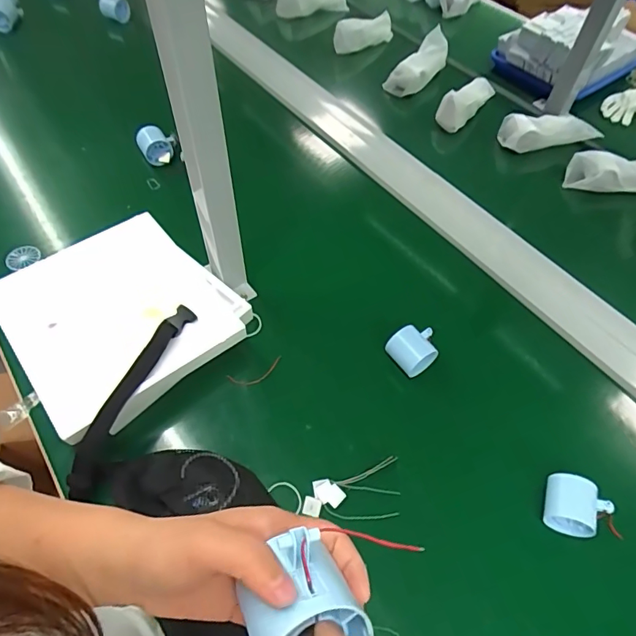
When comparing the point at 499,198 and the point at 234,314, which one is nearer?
the point at 234,314

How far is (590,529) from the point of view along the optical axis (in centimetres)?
53.6

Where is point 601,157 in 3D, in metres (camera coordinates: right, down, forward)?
(0.555, -0.315, 0.913)

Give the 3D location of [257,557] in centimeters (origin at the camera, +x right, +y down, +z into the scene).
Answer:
(-2.8, 10.9, 21.3)

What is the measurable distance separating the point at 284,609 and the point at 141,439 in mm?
485

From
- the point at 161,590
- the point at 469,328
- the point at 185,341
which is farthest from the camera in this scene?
the point at 469,328

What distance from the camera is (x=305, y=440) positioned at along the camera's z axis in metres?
0.604

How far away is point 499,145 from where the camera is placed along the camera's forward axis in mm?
1034

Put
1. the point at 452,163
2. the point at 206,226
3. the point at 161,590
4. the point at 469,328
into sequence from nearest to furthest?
the point at 161,590
the point at 206,226
the point at 452,163
the point at 469,328

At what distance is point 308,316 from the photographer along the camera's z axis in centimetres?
146.7

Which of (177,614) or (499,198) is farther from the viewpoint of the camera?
(499,198)

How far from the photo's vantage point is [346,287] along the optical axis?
1.500 metres

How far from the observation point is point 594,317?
1.049 metres

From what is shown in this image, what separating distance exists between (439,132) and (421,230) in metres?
0.343

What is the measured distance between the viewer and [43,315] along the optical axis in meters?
0.621

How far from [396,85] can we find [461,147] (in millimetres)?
226

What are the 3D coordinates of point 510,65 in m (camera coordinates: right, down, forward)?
(0.480, -0.628, 1.161)

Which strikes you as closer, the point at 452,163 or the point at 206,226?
the point at 206,226

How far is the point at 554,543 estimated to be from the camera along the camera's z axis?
0.596 m

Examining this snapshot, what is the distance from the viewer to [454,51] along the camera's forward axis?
1.630 meters

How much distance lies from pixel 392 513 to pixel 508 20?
69.20 inches

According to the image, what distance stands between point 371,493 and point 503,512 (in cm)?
19.7

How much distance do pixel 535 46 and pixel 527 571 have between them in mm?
1142
